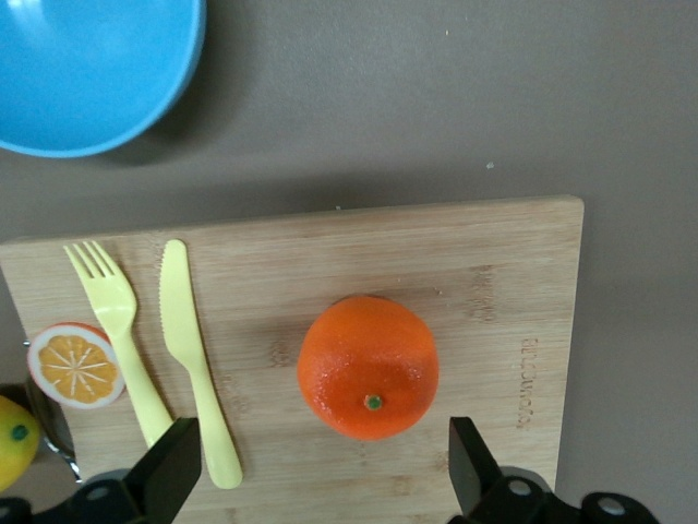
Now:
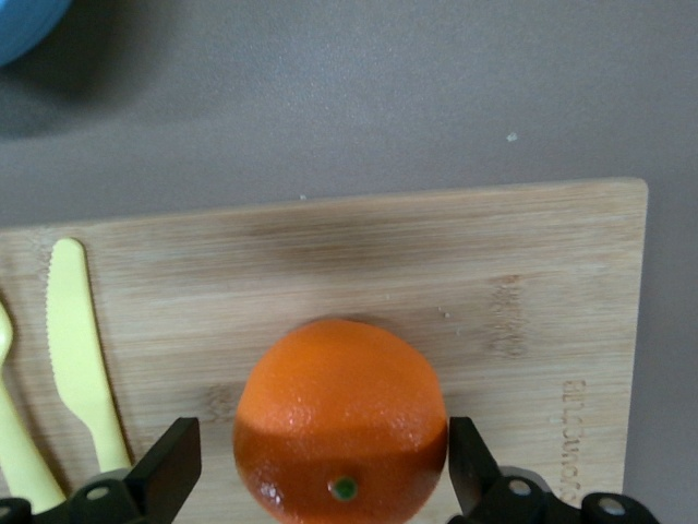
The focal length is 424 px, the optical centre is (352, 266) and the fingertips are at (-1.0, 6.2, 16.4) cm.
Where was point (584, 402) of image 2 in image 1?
[536, 353]
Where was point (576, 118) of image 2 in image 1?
[536, 152]
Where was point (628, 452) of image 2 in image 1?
[567, 388]
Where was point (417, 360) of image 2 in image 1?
[419, 324]
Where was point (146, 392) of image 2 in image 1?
[227, 346]
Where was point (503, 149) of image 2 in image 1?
[483, 174]
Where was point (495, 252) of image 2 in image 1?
[475, 249]
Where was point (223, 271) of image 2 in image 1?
[283, 262]
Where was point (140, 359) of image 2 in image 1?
[223, 323]
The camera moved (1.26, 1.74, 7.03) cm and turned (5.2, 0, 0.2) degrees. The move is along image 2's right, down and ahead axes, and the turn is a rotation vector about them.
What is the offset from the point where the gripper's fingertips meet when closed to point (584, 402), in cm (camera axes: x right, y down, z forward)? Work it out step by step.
Same point in image 1: (536, 353)
Lens distortion: small
With the camera's turn undone = (536, 353) rotated by (-5.2, 0, -0.2) degrees = (541, 393)
Shift in x = 541 - 584 = -43 px
Pixels from centre = 541 - 352 = 189 px
Depth = (focal length · move right - pixels from centre · move ahead) / shift = (424 · 1.26 - 189 · 7.03) / (-43) = (534.24 - 1328.67) / (-43) = -794.43 / (-43) = 18.5 cm
Right of the camera = (x - centre x) · depth / focal length = (584 - 352) · 18.5 / 424 = 10.1 cm
Down from the camera = (y - centre y) · depth / focal length = (402 - 266) · 18.5 / 424 = 5.9 cm
From the fingertips = (right, down, depth) - fingertips = (10.1, 5.9, 18.5) - (-1.0, 6.2, 16.4) = (11.1, -0.3, 2.1) cm
Would closing now pinch that exact spot? no
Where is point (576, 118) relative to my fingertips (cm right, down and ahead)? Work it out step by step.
Same point in image 1: (536, 152)
Lens distortion: small
With the camera's turn undone = (536, 152) rotated by (-5.2, 0, -0.2) degrees = (532, 192)
Shift in y = 192 - 118 = 74 px
Pixels from centre = 192 - 266 = -74 px
Depth = (focal length · move down - pixels from centre · move ahead) / shift = (424 · 1.74 - (-74) · 7.03) / 74 = (737.76 - (-520.22)) / 74 = 1257.98 / 74 = 17.0 cm
Right of the camera = (x - centre x) · depth / focal length = (576 - 352) · 17.0 / 424 = 9.0 cm
Down from the camera = (y - centre y) · depth / focal length = (118 - 266) · 17.0 / 424 = -5.9 cm
From the fingertips = (right, down, depth) - fingertips = (9.0, -5.9, 17.0) - (-1.0, 6.2, 16.4) = (10.0, -12.1, 0.6) cm
Would closing now pinch that exact spot? no
